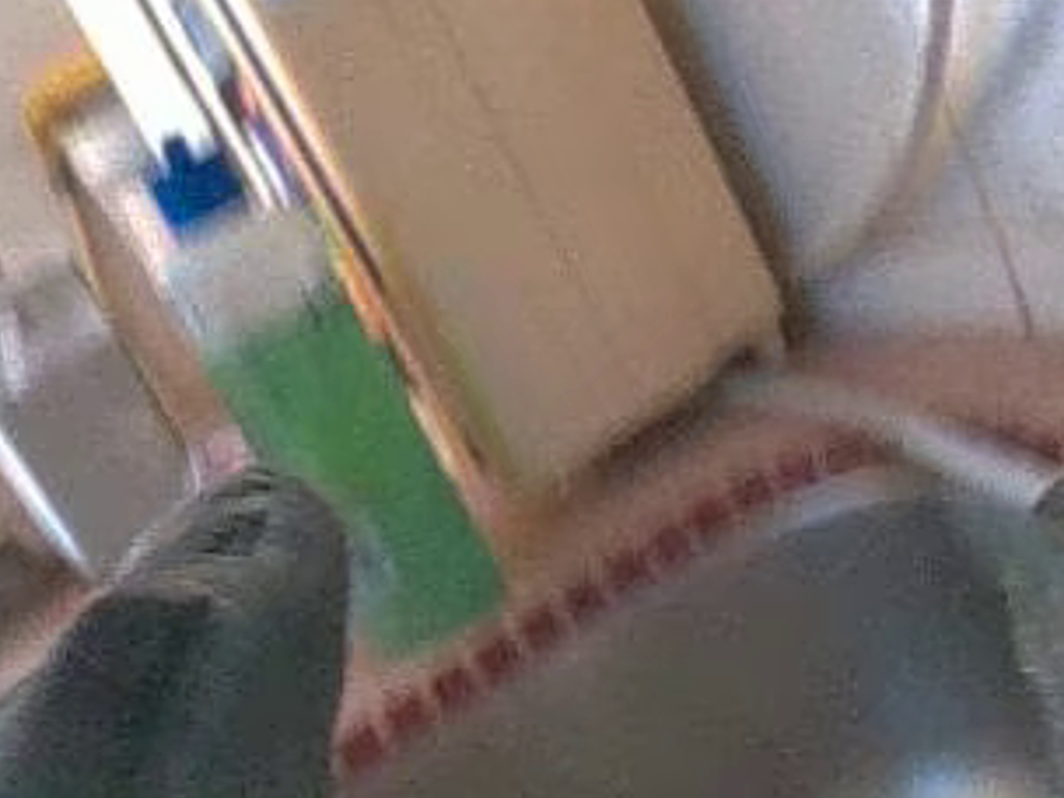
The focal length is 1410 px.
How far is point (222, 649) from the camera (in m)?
0.08
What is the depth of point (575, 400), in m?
0.56
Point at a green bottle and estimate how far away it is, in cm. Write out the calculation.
Location: (309, 386)
Opposite edges: (218, 222), (447, 631)
Apparent span = sqrt((447 - 218)^2 + (631 - 222)^2) = 469 px
Physical span ≈ 16.3 cm
Distance from the camera = focal length * physical span / apparent span = 1410 * 16.3 / 469 = 49.0 cm
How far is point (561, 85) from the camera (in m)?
0.55
